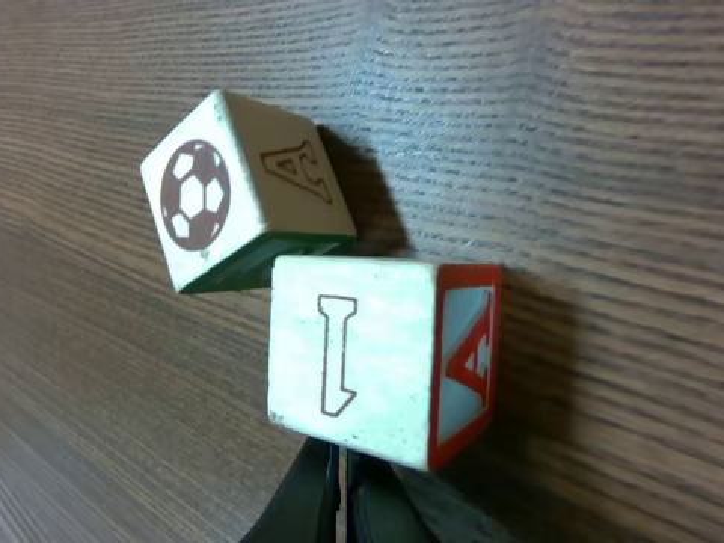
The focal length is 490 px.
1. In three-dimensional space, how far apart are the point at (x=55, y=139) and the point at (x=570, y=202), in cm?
The distance is about 19.1 cm.
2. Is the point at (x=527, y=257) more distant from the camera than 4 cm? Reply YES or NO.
YES
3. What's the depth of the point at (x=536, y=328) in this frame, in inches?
Approximately 3.5 in.
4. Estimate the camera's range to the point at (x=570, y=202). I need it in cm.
Roughly 8.6 cm from the viewpoint.
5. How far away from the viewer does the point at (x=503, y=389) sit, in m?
About 0.092 m from the camera.
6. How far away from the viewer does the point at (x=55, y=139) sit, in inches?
Maybe 7.4 in.
